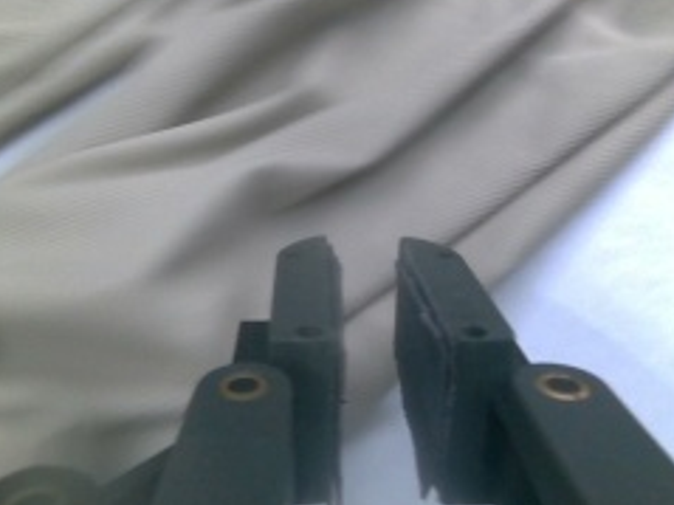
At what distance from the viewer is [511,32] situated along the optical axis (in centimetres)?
15.6

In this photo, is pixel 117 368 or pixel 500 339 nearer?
pixel 500 339

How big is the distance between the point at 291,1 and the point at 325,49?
0.60 inches

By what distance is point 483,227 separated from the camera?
0.420ft

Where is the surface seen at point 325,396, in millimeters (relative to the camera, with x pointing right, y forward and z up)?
(-1, 74, -17)

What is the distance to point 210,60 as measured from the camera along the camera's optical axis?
0.153 meters

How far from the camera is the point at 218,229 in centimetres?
11.7

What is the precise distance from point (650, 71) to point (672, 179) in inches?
1.13

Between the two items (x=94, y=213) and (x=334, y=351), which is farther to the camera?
(x=94, y=213)

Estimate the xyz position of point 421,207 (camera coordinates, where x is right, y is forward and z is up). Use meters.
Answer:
(0.017, 0.128, 0.009)

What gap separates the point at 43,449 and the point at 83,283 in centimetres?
2.8

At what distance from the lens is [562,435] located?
0.201ft

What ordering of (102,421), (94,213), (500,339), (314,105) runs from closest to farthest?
(500,339), (102,421), (94,213), (314,105)

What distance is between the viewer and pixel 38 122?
0.511 feet

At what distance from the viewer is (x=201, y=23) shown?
0.532 feet

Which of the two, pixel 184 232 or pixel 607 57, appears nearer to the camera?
pixel 184 232

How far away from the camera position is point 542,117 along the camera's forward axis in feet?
0.469

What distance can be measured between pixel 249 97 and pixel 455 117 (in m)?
0.051

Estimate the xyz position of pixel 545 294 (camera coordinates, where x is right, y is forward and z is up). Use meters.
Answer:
(0.046, 0.137, -0.009)

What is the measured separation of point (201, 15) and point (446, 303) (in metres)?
0.121

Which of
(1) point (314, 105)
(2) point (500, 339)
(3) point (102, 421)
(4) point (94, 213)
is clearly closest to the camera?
(2) point (500, 339)

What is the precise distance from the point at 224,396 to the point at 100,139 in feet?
0.311

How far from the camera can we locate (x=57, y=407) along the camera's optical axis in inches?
3.90
